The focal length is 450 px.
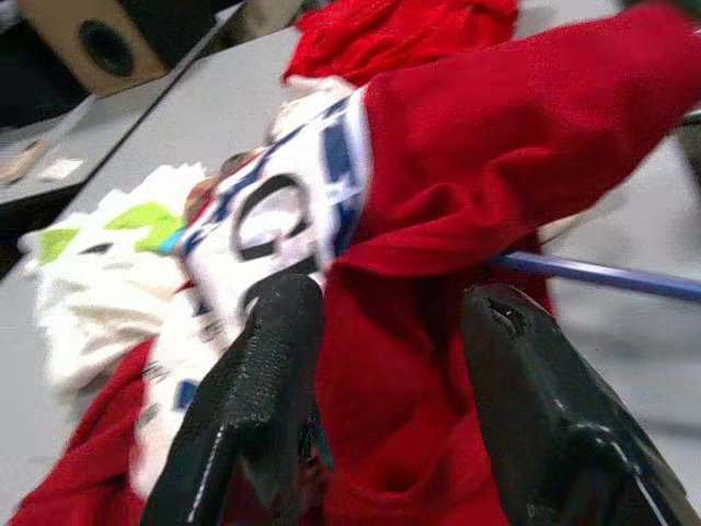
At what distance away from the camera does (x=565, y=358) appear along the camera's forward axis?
0.221 feet

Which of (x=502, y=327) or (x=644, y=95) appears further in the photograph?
(x=644, y=95)

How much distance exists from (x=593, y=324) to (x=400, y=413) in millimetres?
143

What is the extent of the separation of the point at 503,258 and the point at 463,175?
0.111 ft

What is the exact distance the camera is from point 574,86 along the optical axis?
0.443 feet

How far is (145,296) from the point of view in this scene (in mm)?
295

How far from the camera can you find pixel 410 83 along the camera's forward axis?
16.7 cm

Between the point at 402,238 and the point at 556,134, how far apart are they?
57 mm

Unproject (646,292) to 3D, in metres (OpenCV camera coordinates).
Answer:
(0.095, 0.009, 0.144)

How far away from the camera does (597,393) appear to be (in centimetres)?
6.2

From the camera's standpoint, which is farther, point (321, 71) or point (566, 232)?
point (321, 71)

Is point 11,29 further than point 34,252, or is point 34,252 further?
point 11,29

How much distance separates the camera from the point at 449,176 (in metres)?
0.151

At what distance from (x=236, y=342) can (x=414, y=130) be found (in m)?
0.111

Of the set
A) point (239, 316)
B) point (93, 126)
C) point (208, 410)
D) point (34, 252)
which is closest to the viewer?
point (208, 410)

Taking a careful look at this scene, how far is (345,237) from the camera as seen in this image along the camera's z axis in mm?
149

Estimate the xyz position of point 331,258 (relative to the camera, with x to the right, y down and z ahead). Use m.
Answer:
(-0.008, -0.002, 0.146)

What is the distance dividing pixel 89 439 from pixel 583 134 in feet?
0.911

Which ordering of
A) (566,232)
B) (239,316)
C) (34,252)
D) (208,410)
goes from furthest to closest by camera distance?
(34,252), (566,232), (239,316), (208,410)

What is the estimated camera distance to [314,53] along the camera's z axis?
52.9 cm

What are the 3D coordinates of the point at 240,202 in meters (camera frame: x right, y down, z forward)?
(-0.045, -0.025, 0.174)

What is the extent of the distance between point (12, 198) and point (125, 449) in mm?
727

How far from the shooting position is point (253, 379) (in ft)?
0.211
